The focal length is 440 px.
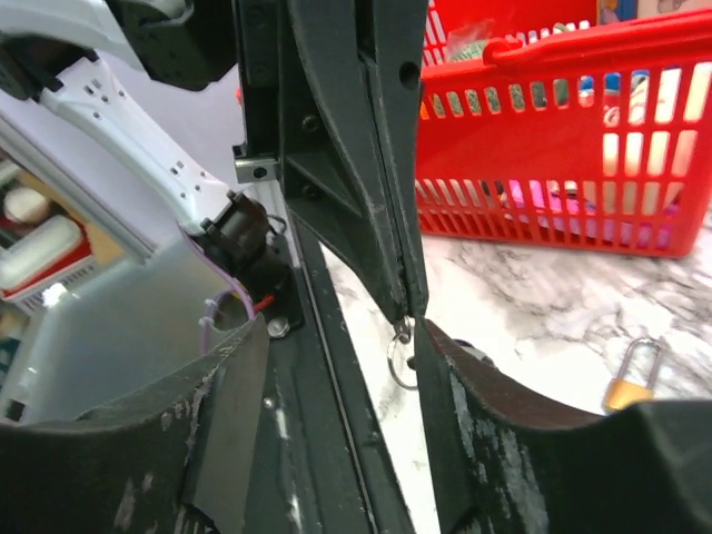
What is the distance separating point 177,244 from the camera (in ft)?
2.688

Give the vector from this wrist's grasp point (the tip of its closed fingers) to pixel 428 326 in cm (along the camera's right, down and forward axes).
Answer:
(2.7, -0.2, -1.7)

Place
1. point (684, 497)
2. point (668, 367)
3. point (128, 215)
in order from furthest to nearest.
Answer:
point (128, 215), point (668, 367), point (684, 497)

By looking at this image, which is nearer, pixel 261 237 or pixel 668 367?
pixel 668 367

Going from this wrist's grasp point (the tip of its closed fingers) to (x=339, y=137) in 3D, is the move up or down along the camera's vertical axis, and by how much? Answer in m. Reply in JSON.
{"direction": "up", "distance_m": 0.062}

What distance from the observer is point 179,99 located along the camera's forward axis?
0.706 metres

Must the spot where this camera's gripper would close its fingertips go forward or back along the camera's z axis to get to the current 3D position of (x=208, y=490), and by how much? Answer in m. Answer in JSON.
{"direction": "back", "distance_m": 0.060}

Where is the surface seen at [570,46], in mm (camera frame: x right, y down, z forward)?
(126, -133, 258)

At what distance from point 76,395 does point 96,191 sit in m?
0.335

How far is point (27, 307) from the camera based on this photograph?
5.857 ft

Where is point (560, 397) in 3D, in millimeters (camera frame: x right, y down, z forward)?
(170, 108, 367)

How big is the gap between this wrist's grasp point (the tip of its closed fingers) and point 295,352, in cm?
39.2

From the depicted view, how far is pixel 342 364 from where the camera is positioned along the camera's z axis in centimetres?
48.5

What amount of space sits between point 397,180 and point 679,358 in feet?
1.093

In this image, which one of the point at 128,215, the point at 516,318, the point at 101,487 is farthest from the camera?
the point at 128,215

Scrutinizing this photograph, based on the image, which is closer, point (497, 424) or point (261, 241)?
point (497, 424)

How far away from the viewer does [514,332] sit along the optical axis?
1.384 ft

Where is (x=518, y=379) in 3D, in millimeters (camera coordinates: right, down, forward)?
(144, 99, 391)

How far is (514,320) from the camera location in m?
0.430

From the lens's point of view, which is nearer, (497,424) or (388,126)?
(497,424)

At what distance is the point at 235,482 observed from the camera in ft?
0.351

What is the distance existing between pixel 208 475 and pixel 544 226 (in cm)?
41.1

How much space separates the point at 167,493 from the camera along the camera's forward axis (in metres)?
0.071

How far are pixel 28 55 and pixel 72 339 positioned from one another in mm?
541

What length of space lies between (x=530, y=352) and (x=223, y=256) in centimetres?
35.0

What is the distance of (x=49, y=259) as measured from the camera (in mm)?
1765

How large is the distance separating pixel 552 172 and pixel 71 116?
0.445 meters
